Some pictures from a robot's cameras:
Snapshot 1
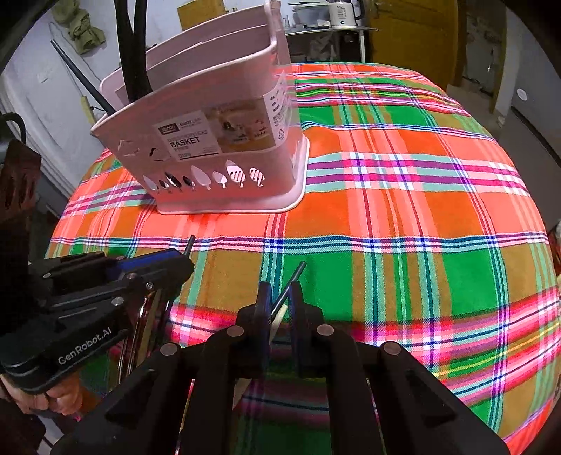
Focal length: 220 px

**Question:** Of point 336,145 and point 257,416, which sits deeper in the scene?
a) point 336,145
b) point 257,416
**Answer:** a) point 336,145

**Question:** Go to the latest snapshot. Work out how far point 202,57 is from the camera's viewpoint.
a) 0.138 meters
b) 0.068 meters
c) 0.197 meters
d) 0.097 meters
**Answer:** d) 0.097 meters

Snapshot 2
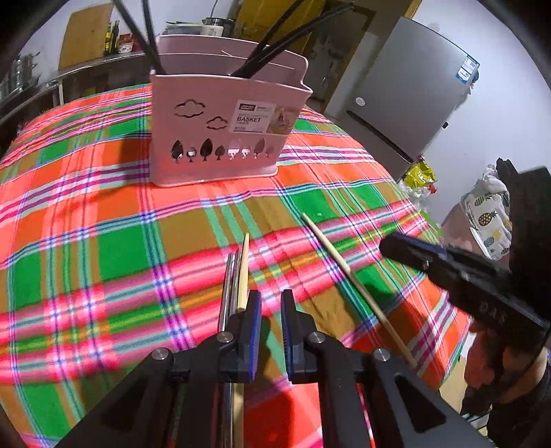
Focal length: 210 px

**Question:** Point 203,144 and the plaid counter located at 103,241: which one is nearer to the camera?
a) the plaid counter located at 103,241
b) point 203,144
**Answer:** a) the plaid counter located at 103,241

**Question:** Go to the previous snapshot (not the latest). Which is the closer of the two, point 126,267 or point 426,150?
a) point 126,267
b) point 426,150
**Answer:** a) point 126,267

